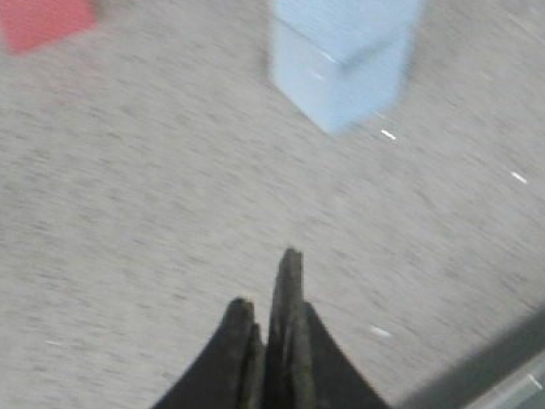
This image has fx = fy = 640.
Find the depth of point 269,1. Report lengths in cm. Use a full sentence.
Along the camera's viewing axis, point 269,1 is 48.0 centimeters out.
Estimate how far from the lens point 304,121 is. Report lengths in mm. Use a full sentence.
The estimated depth of point 304,121 from the camera is 404 millimeters.
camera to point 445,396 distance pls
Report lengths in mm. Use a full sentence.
Looking through the camera, point 445,396 is about 317 millimeters away.
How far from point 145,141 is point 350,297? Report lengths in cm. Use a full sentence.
distance from point 350,297 to point 145,141 is roughly 15.9 centimeters
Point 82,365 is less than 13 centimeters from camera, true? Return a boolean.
False
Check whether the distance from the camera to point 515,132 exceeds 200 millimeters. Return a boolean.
True
